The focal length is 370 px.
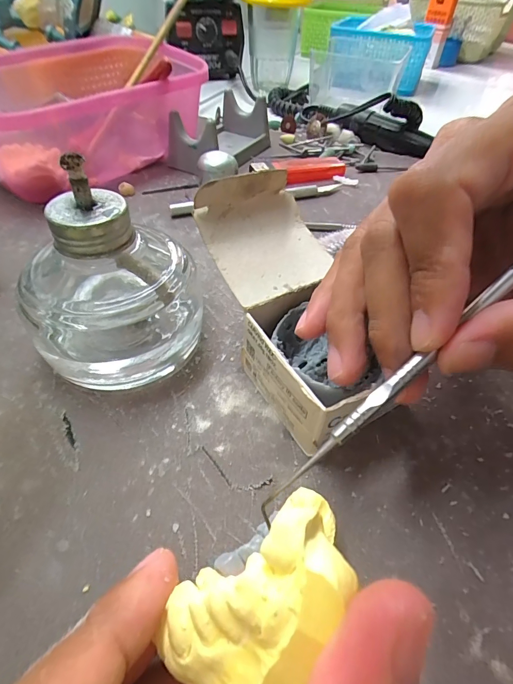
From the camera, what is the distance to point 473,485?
0.14m

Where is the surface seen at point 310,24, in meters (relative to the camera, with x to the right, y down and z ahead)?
(0.090, -0.527, 0.608)

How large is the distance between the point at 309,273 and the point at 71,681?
0.474 feet

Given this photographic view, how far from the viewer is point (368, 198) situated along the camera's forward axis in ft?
0.96

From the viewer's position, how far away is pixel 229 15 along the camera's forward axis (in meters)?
0.47

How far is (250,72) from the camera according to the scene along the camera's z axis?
19.00 inches

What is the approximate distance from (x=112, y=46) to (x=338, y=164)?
0.751ft

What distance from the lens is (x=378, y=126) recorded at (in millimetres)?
353

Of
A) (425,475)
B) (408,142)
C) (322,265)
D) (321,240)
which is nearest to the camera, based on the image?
(425,475)

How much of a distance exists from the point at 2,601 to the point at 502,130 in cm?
19.5

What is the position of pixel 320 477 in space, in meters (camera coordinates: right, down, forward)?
(0.024, 0.051, 0.139)

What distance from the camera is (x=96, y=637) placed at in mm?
65

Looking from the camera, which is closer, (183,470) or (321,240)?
(183,470)

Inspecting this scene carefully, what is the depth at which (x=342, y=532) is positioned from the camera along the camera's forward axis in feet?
0.42

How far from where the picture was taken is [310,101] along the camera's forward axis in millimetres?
440

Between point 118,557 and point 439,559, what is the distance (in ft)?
0.35

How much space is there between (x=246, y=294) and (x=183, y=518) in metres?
0.09

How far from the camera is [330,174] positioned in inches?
12.26

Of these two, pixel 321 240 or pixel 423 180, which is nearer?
pixel 423 180

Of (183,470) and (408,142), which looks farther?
(408,142)

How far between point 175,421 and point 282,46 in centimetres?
50.9

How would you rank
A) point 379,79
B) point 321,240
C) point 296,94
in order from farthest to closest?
point 296,94 → point 379,79 → point 321,240

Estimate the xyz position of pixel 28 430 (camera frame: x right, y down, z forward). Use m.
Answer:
(-0.091, 0.036, 0.147)
